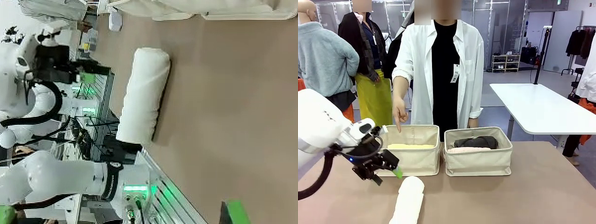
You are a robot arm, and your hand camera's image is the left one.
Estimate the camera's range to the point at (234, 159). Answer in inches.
20.1in
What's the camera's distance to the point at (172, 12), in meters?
0.738m
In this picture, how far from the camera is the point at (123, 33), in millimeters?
1252mm
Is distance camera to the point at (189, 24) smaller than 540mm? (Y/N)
N
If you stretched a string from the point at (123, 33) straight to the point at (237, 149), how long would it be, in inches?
33.2in
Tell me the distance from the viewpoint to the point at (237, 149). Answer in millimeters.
508mm
